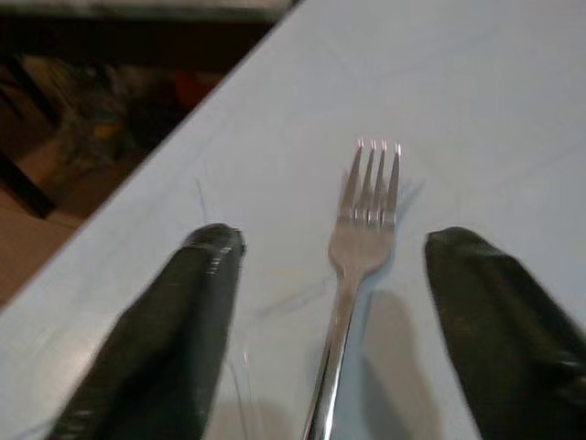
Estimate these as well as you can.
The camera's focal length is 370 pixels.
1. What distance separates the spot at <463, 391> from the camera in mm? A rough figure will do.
~78 millimeters
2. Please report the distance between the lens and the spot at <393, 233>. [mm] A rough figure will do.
~156 millimeters
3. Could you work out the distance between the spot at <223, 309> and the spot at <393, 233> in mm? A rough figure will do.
~94 millimeters
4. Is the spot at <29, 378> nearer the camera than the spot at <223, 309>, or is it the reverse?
the spot at <223, 309>
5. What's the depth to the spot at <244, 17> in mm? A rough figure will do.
~357 millimeters
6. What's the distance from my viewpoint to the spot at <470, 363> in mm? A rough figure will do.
~76 millimeters
